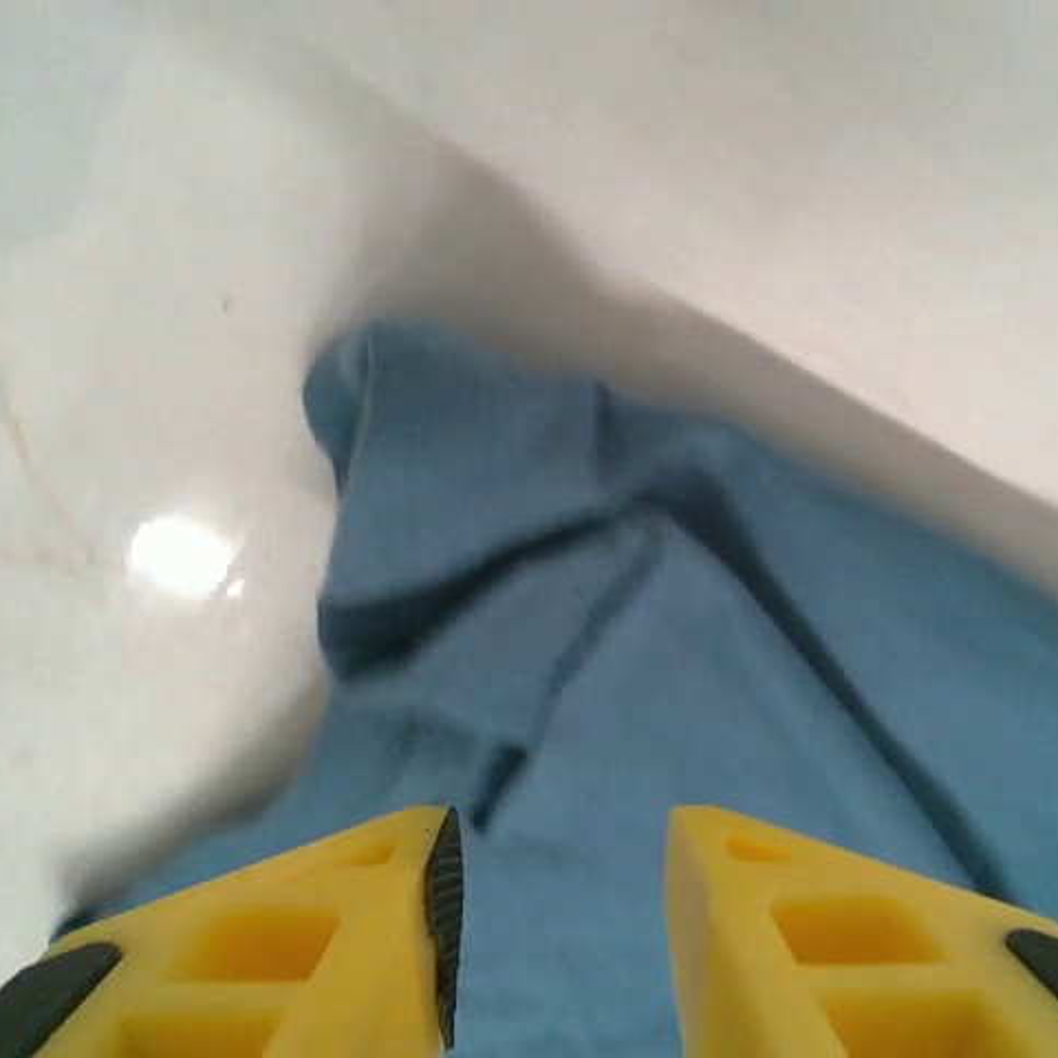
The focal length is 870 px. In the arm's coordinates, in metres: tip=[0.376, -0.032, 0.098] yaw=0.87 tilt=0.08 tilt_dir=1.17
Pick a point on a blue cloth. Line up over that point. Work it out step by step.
Blue cloth: at (600, 611)
Going straight down, the gripper lands at: (529, 575)
Gap right in the picture ~ 0.013 m
Gap up in the picture ~ -0.010 m
Picture right, in the arm's axes = (cos(yaw), sin(yaw)) = (cos(0.87), sin(0.87)) = (0.645, 0.764)
Picture up, in the arm's axes = (-sin(yaw), cos(yaw)) = (-0.764, 0.645)
Move = gap right * picture right + gap up * picture up = 0.013 * (0.645, 0.764) + (-0.010) * (-0.764, 0.645) = (0.016, 0.003) m
Target = tip + move = (0.376, -0.032) + (0.016, 0.003) = (0.392, -0.029) m
Distance to move = sqrt(0.016**2 + 0.003**2) = 0.016 m
Already lined up (within 0.02 m)? 0.016 < 0.02, so yes
